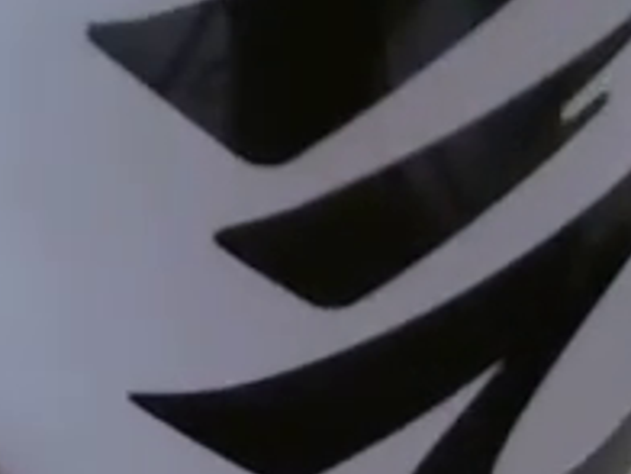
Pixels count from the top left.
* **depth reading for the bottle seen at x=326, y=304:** 0.056 m
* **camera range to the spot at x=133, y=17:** 0.048 m
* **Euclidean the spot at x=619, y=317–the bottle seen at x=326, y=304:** 0.018 m
